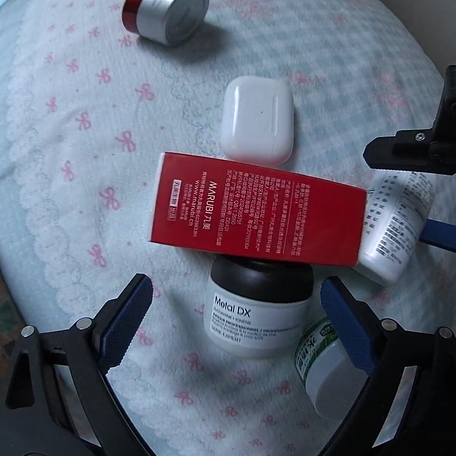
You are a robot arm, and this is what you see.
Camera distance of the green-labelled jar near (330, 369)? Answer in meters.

0.09 m

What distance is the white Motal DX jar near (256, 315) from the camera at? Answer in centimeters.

9 cm

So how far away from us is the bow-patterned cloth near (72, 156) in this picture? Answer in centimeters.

11 cm

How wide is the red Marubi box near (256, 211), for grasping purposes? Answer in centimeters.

4 cm

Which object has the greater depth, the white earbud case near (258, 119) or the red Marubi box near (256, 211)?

the white earbud case

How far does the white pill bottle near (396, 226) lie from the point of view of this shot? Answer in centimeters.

10 cm

